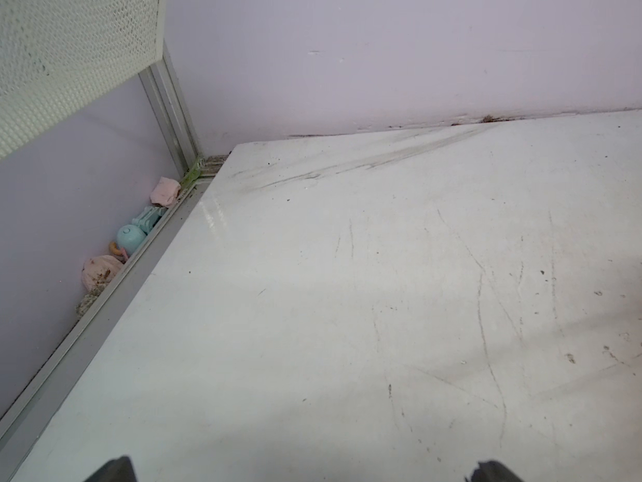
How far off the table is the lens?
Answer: 18.0 cm.
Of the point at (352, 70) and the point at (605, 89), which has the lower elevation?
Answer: The point at (605, 89).
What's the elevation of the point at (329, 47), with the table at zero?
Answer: 8.8 cm.
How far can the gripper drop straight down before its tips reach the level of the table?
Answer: 7.9 cm.
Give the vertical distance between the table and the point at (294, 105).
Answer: 3.7 cm.
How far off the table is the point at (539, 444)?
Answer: 0.0 cm.
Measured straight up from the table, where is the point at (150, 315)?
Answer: 0.0 cm.
